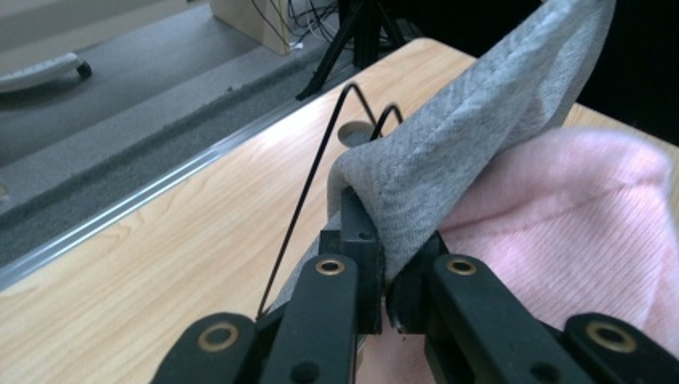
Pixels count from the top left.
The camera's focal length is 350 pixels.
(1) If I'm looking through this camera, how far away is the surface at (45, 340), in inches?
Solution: In this image, the depth of the surface at (45, 340) is roughly 10.5 inches.
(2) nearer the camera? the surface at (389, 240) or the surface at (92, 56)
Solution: Between the surface at (389, 240) and the surface at (92, 56), the one that comes first in depth is the surface at (389, 240).
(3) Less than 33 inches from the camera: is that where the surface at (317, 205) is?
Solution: yes
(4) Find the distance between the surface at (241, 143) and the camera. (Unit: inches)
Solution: The distance between the camera and the surface at (241, 143) comes out to 48.0 inches.
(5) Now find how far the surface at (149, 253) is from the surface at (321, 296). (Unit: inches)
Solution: The real-world distance between the surface at (321, 296) and the surface at (149, 253) is approximately 12.0 inches.
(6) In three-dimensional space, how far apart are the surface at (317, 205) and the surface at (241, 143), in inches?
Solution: The estimated distance from the surface at (241, 143) to the surface at (317, 205) is 37.3 inches.
